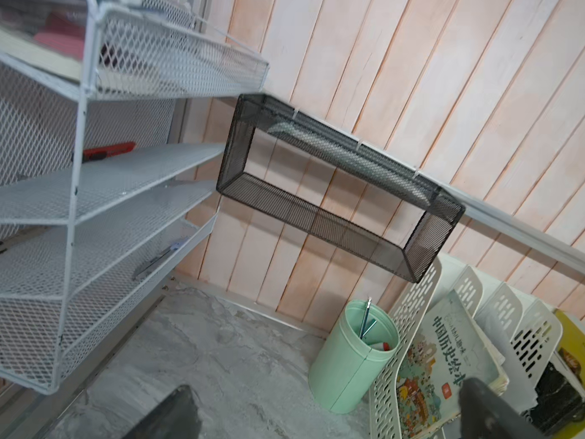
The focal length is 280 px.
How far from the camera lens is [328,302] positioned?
624 mm

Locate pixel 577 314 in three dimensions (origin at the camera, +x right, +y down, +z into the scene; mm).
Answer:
(621, 193, 534)

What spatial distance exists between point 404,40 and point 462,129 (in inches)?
6.46

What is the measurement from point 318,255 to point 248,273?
0.16m

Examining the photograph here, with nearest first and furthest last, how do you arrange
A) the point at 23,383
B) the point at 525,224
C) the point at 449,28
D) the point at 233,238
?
the point at 23,383 → the point at 449,28 → the point at 525,224 → the point at 233,238

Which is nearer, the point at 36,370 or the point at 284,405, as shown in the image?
the point at 36,370

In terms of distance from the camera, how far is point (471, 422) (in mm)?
77

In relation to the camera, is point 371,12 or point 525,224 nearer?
point 371,12

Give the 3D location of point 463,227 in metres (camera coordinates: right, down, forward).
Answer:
(0.340, 0.015, 0.524)

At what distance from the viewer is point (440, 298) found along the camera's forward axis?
519 mm

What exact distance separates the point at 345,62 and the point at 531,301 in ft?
1.76

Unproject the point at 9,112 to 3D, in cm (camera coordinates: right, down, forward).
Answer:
(-23.7, -8.5, 27.8)

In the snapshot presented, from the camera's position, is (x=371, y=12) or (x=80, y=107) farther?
(x=371, y=12)

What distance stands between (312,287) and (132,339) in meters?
0.33

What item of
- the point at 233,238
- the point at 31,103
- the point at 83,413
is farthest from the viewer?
the point at 233,238

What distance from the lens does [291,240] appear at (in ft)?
1.93

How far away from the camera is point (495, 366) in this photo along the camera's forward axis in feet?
1.13

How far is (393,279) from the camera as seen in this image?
0.58 m

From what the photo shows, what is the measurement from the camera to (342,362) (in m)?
0.44

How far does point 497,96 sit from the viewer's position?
1.395 feet

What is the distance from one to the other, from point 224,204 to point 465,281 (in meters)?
0.48

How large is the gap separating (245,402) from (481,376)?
35.0 cm

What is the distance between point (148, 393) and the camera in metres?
0.42
